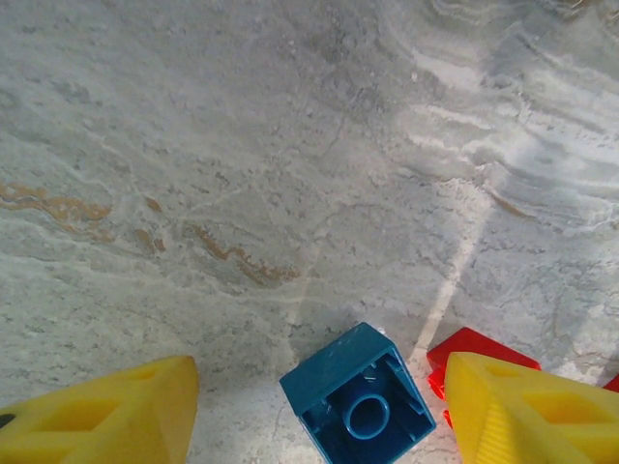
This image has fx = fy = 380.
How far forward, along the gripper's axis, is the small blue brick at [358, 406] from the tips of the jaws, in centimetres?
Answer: 0.8cm more.
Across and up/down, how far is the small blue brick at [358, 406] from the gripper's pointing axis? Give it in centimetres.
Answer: Shift 1.1cm to the right and 2.1cm down.
